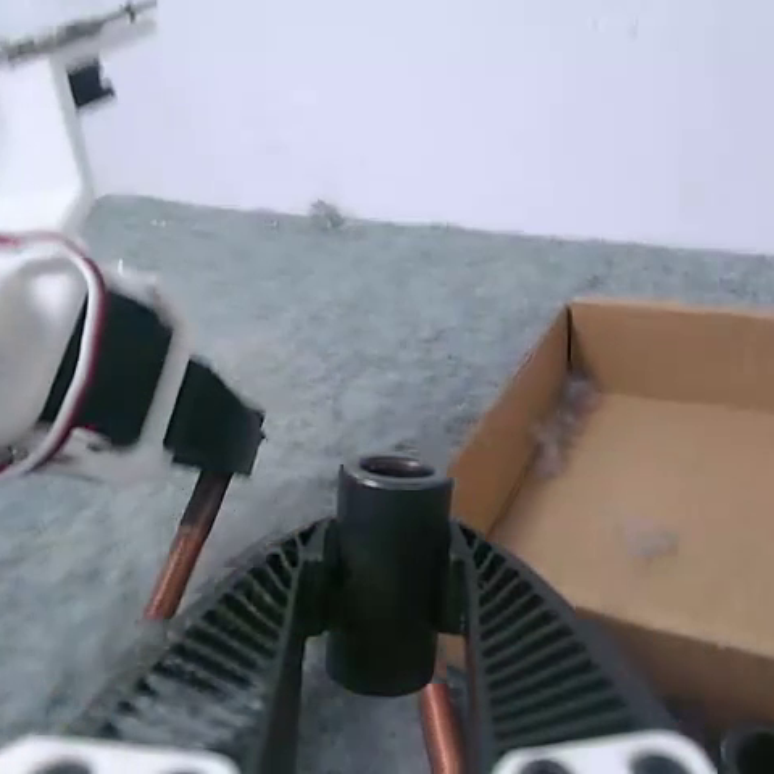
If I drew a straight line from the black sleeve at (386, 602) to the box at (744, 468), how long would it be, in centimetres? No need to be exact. 19 centimetres
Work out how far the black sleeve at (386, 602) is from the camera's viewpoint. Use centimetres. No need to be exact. 11 centimetres
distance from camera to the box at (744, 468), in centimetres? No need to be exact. 26 centimetres
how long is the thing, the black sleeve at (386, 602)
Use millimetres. 39 millimetres
